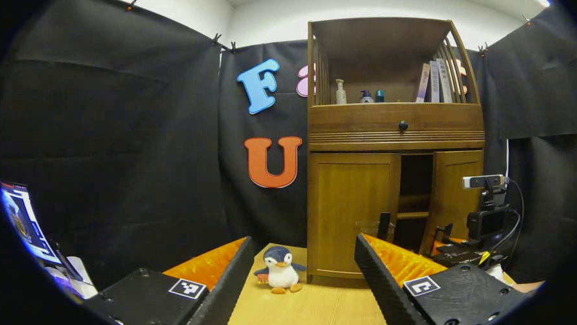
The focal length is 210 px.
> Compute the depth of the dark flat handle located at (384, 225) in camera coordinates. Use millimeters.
494
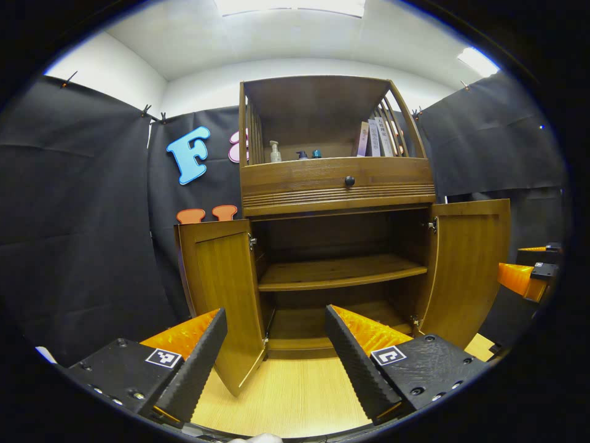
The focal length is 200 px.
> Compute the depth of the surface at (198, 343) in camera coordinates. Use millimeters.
83
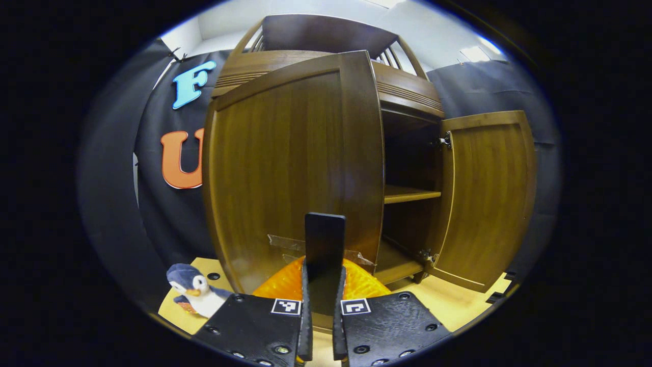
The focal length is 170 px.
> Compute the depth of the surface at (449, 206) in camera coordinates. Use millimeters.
315
